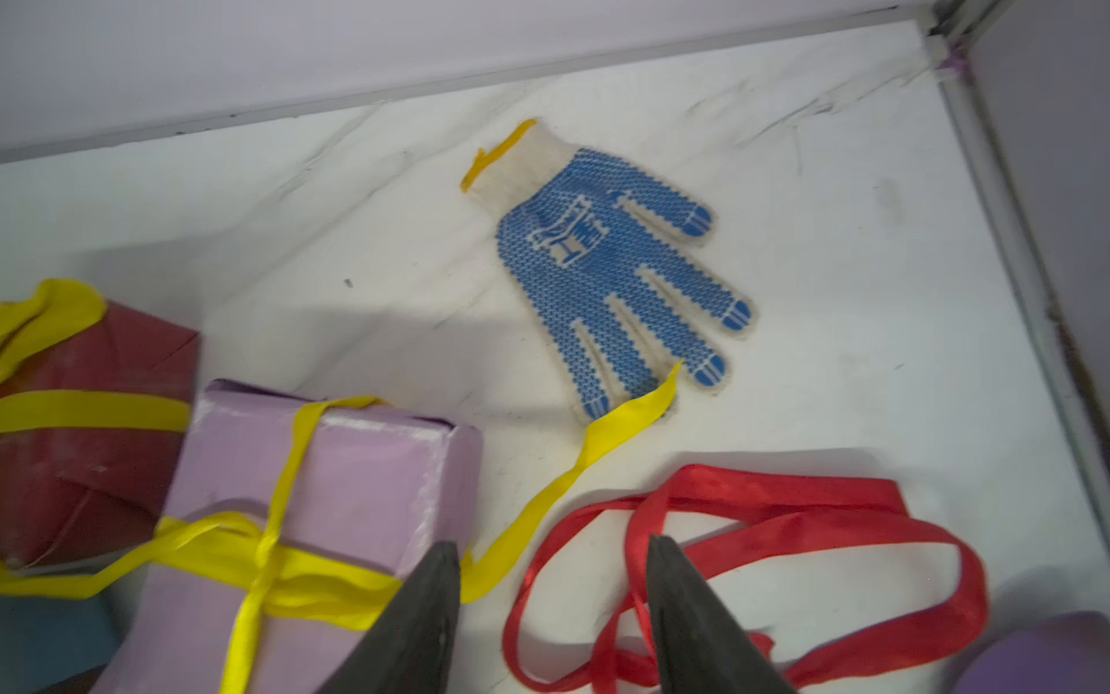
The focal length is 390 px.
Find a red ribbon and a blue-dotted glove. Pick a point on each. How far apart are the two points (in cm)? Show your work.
Red ribbon: pixel (780, 530), depth: about 21.6 cm
Blue-dotted glove: pixel (607, 265), depth: about 26.8 cm
Gap in the image plane: about 17.1 cm
Depth gap = 26.8 - 21.6 = 5.2 cm
Total distance = sqrt(gap in the image plane^2 + depth gap^2) = sqrt(17.1^2 + 5.2^2) = 17.9 cm
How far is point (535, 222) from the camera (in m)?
0.271
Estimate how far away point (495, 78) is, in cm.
32.4
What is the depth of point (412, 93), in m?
0.327
